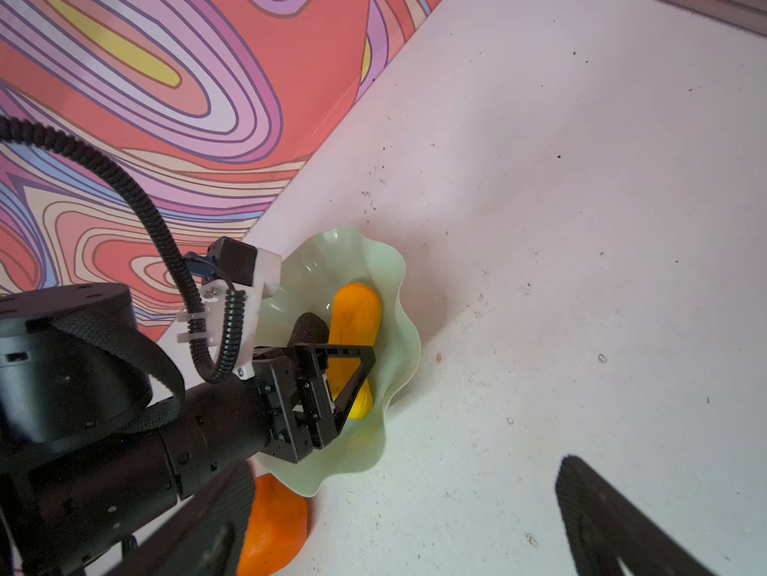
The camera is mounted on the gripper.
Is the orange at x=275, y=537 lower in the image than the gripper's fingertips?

Yes.

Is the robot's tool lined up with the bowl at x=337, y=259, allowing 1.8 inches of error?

No.

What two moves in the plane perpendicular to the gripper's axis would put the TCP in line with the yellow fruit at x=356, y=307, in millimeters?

Left by 40 millimeters, down by 65 millimeters.

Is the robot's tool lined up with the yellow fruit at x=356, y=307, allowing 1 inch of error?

No.

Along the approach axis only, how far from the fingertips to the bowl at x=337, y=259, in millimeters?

262 millimeters.

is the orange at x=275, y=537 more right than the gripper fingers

No.

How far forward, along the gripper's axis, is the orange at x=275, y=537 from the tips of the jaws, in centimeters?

10.1 centimeters.

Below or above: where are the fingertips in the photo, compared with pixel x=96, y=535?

Above.

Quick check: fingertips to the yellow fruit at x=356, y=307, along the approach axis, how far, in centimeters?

20.7 centimeters.

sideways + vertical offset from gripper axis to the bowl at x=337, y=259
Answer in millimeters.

Left by 65 millimeters, down by 41 millimeters.

